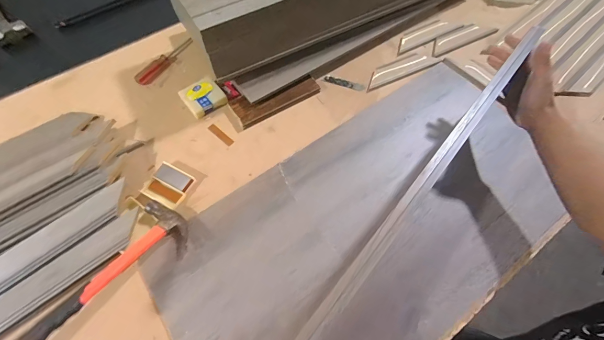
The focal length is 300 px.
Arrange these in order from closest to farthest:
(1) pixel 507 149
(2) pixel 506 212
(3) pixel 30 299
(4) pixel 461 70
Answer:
(3) pixel 30 299, (2) pixel 506 212, (1) pixel 507 149, (4) pixel 461 70

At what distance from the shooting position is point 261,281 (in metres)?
0.46

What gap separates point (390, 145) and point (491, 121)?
20.3 cm

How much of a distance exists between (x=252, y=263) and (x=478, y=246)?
0.37m

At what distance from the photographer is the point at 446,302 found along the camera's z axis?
448 mm

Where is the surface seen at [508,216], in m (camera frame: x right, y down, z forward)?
(0.348, 0.079, 0.498)

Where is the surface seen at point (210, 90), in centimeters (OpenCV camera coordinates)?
(-18.5, -16.0, 59.4)

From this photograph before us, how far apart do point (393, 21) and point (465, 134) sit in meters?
0.44

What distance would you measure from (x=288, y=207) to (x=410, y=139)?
27.1cm

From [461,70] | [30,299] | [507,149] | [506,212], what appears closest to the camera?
[30,299]

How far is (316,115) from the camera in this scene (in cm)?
59.9

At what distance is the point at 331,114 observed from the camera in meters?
0.60

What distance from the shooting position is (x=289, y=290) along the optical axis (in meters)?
0.46

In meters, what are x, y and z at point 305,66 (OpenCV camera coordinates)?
(0.007, -0.219, 0.627)

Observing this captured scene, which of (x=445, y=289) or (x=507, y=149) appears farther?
(x=507, y=149)

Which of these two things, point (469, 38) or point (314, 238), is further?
point (469, 38)

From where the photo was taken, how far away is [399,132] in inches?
22.69

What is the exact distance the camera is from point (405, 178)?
0.54 m

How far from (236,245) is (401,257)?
0.27 m

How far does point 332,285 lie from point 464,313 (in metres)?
0.20

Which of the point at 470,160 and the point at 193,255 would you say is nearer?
the point at 193,255

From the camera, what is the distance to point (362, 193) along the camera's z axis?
1.773 ft

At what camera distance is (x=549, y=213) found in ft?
1.60
